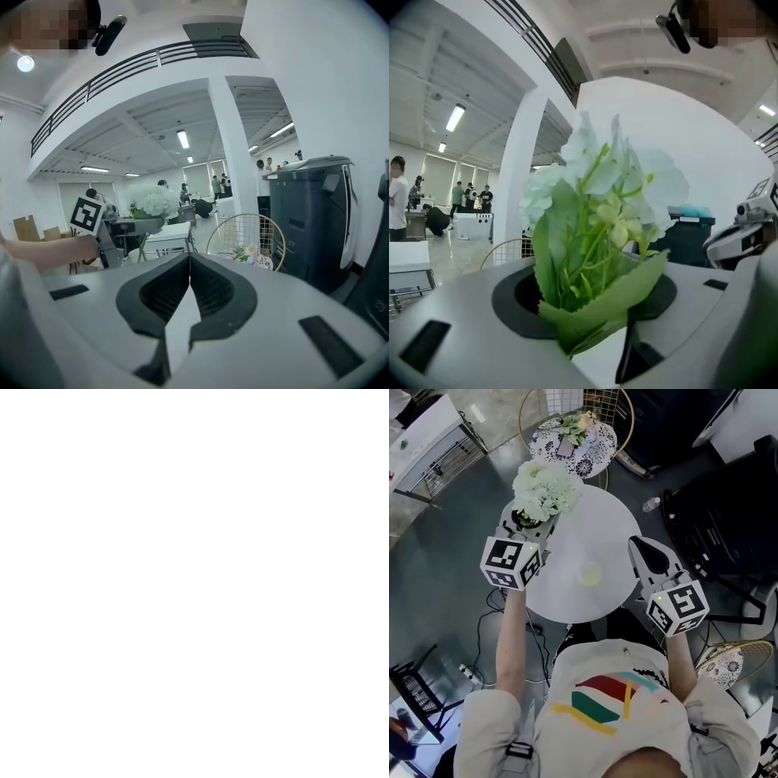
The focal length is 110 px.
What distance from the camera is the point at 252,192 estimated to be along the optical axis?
3.813 feet

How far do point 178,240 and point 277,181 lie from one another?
3.875 feet

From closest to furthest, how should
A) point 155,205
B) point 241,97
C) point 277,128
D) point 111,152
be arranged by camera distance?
point 155,205 < point 241,97 < point 111,152 < point 277,128

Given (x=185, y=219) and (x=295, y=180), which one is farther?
(x=185, y=219)

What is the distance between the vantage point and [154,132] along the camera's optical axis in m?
2.603

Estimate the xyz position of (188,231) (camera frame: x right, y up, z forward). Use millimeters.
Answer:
(-73, -485, 1466)

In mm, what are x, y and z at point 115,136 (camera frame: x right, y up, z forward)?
(-1835, 1378, 2208)

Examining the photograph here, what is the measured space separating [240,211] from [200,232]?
7.039 feet

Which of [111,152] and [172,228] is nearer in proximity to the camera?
[172,228]

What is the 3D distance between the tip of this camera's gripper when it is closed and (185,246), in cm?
136.1

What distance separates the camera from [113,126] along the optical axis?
1.840 meters

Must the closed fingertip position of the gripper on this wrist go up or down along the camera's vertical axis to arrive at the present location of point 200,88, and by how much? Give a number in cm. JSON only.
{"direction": "up", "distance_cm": 152.5}

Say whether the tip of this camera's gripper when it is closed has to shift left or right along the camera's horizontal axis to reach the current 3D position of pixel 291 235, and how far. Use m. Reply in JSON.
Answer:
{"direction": "right", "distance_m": 0.664}

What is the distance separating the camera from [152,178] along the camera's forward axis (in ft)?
15.953

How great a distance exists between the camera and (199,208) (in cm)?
398.9

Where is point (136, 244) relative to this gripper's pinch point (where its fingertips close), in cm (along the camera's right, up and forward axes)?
(-13.2, -6.9, 14.6)

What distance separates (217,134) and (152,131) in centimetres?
207.4

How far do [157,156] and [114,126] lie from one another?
2.430 m

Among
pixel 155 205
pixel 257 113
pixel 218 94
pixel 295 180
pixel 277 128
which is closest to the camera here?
pixel 155 205

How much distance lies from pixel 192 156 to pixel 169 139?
4.660ft

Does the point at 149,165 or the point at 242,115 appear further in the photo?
the point at 149,165

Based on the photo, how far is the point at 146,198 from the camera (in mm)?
212

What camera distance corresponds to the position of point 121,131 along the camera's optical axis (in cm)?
212.9

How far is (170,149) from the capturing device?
4082 mm

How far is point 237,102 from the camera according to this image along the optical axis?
194.8 centimetres

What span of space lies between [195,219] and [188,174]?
6.377 ft

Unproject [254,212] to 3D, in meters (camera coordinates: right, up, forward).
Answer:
(0.664, -0.195, 1.181)
